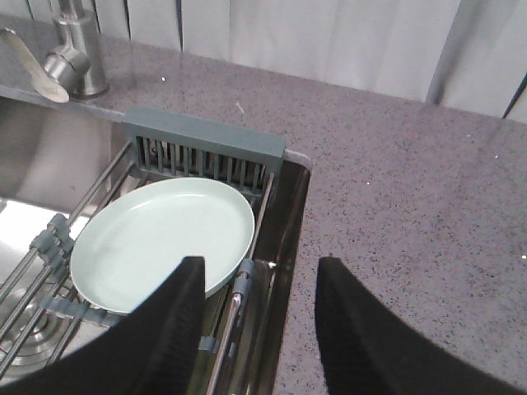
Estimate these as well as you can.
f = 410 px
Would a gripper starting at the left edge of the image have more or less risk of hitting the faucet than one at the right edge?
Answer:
more
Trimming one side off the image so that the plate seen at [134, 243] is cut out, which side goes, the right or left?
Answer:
left
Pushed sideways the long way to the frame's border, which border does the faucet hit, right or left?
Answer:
right
